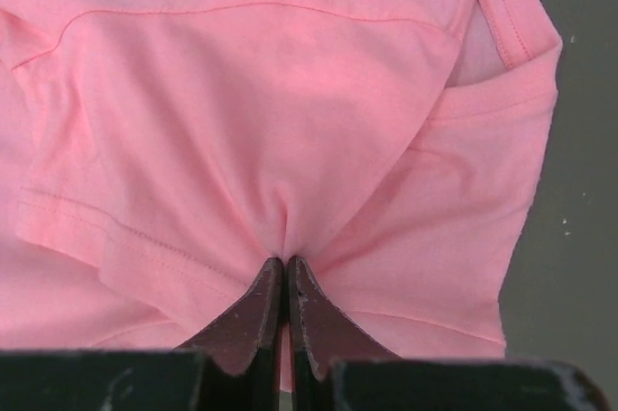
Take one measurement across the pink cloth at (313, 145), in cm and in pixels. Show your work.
Actual size ≈ 22.7 cm
Opposite edges: (31, 145), (544, 145)
Size in the image = 544 - 31 = 513 px
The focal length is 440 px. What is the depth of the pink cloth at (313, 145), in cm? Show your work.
Distance = focal length × actual size / size in the image = 440 × 22.7 / 513 = 19.5 cm
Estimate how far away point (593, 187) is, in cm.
19.1
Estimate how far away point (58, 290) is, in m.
0.19
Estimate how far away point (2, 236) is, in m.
0.20
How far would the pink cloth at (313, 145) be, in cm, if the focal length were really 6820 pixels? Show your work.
Distance = focal length × actual size / size in the image = 6820 × 22.7 / 513 = 301.8 cm
